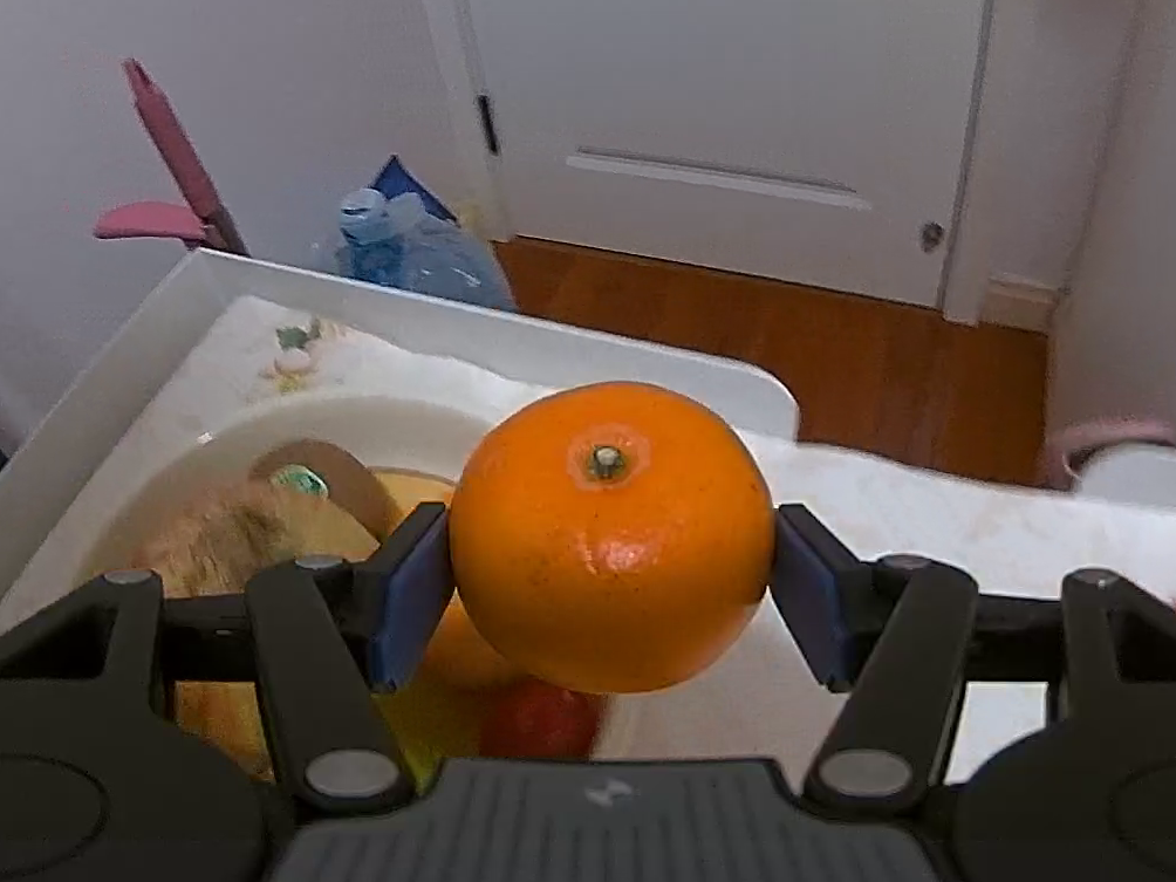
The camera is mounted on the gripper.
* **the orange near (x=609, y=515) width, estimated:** 4.8 centimetres.
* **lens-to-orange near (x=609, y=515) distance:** 12.1 centimetres.
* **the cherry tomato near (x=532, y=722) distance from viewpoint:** 21.1 centimetres.
